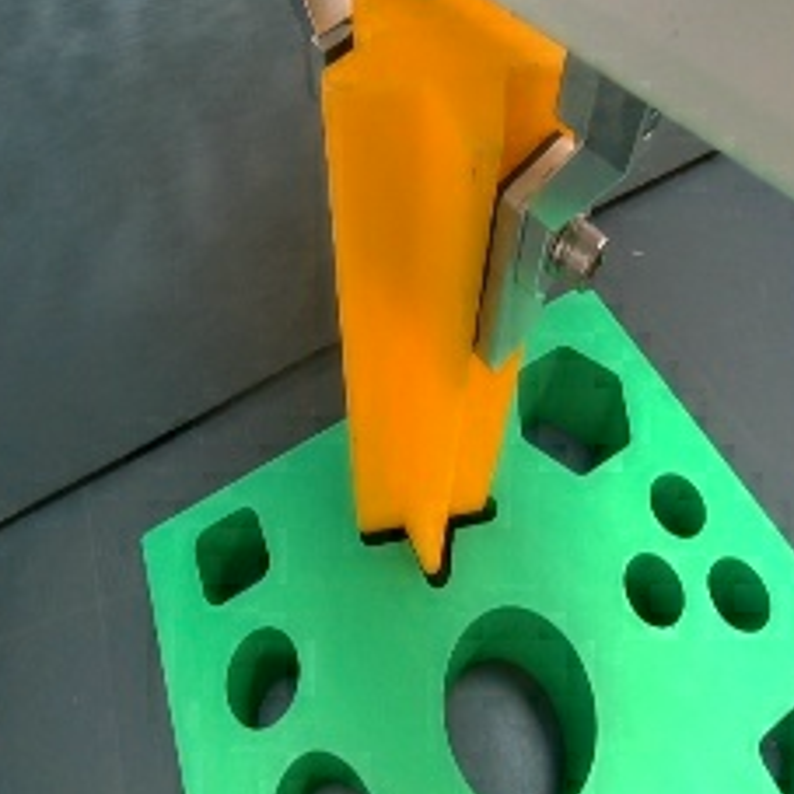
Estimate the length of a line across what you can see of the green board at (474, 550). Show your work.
Real size ≈ 25.4 cm
Edge pixels: (145, 550), (792, 550)
Size in the image = 792 - 145 = 647 px
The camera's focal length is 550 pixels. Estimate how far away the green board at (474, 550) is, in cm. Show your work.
Distance from the camera = focal length · real size / size in the image = 550 · 25.4 / 647 = 21.6 cm
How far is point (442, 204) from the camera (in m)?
0.129
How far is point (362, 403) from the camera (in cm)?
17.8
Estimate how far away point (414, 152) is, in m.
0.129
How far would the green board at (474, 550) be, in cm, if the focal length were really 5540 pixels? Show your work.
Distance from the camera = focal length · real size / size in the image = 5540 · 25.4 / 647 = 217.5 cm
